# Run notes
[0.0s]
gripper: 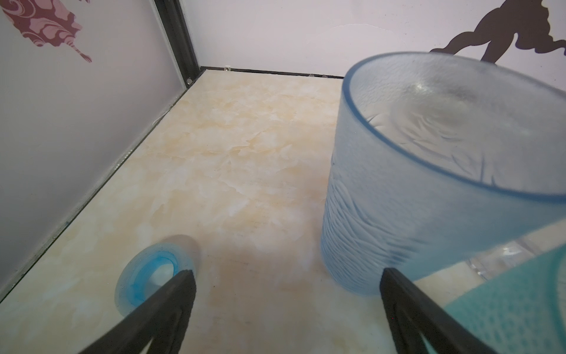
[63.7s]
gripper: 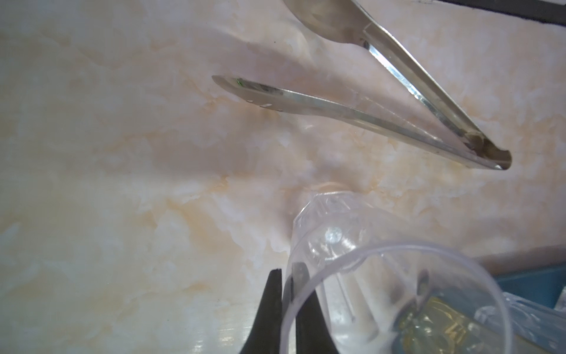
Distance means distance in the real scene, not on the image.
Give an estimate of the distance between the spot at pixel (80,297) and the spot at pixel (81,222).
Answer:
~4.8cm.
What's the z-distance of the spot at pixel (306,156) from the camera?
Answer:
~16.1cm.
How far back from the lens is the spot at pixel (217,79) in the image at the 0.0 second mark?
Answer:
~37.5cm.
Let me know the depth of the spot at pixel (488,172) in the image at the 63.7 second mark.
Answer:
~19.1cm.
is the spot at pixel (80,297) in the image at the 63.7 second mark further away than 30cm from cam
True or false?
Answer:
False.
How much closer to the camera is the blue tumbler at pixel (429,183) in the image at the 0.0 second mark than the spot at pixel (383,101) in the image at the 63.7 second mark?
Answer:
12.1cm.
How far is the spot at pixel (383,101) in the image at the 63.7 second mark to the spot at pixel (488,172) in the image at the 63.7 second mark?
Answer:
~12.6cm.
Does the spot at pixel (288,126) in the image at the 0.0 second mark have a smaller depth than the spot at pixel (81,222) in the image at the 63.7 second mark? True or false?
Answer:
False.
